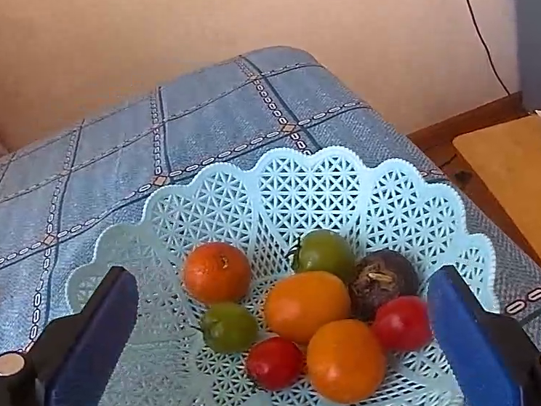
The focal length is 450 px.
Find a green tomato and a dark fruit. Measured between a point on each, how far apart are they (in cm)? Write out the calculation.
Green tomato: at (229, 327), depth ≈ 21.3 cm
Dark fruit: at (382, 278), depth ≈ 21.1 cm
Gap across the image ≈ 8.1 cm
Depth gap = 21.3 - 21.1 = 0.2 cm
Total distance = sqrt(gap across the image^2 + depth gap^2) = sqrt(8.1^2 + 0.2^2) = 8.1 cm
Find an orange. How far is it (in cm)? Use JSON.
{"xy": [305, 301], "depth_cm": 21.2}
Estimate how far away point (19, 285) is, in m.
0.341
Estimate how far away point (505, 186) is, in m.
0.881
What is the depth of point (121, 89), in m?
1.214
